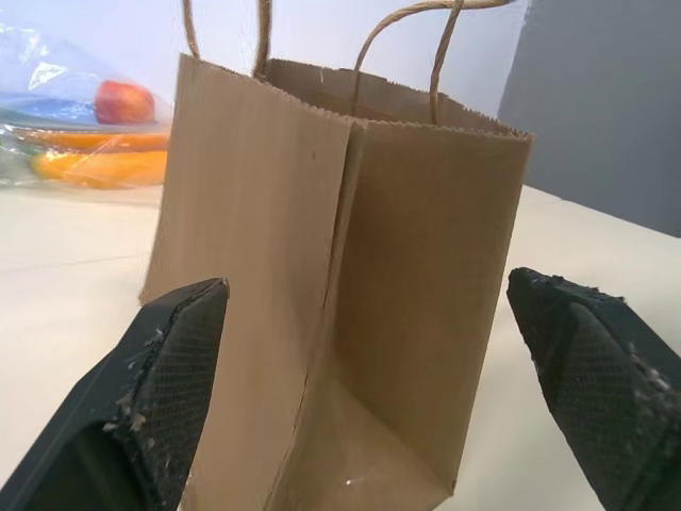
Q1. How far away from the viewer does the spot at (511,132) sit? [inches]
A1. 5.5

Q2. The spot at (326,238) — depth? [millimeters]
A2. 106

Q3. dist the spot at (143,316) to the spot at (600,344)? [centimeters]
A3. 7.8

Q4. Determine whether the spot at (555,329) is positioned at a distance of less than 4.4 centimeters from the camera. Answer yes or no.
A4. no

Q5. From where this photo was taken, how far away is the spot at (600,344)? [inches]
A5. 2.7

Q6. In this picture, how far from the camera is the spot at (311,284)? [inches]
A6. 4.4

